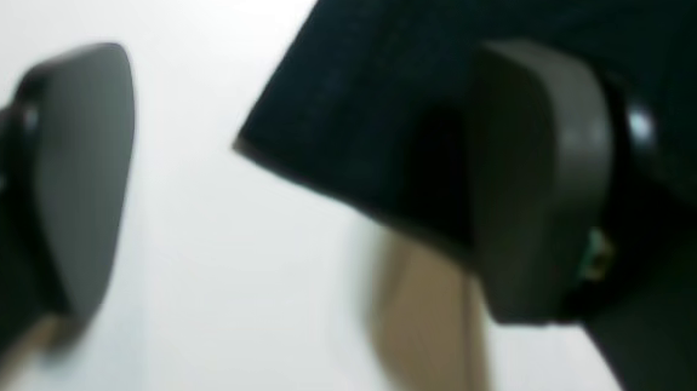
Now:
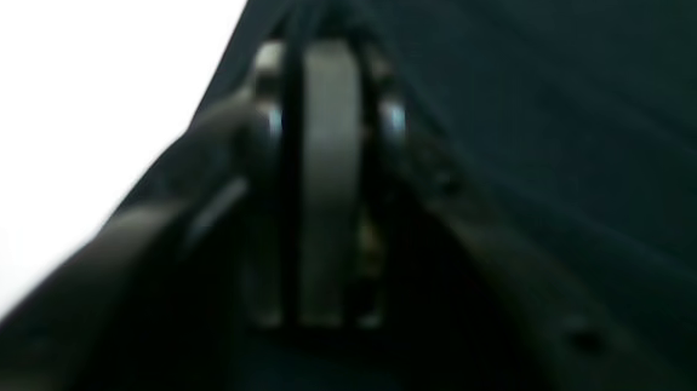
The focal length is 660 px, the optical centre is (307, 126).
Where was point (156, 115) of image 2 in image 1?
out of view
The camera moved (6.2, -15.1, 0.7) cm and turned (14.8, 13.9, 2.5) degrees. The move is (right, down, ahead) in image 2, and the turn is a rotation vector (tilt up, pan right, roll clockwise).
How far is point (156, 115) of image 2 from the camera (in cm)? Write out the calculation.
Same point in image 1: out of view, so can't triangulate
Depth by eye: about 20.0 cm
